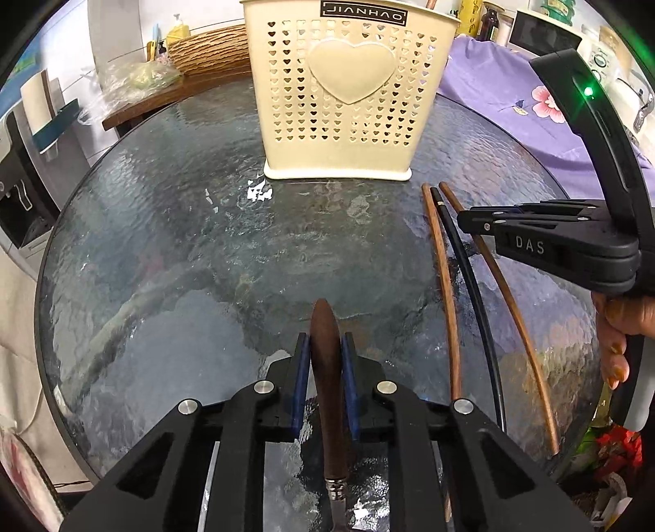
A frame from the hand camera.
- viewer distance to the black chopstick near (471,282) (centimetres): 15.2
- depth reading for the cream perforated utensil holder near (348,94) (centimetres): 14.0
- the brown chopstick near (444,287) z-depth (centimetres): 15.0
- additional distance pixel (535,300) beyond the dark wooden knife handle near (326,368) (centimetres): 4.3
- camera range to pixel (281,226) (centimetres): 17.7
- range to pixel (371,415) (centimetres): 6.9
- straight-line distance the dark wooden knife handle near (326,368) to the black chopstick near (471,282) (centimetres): 11.4
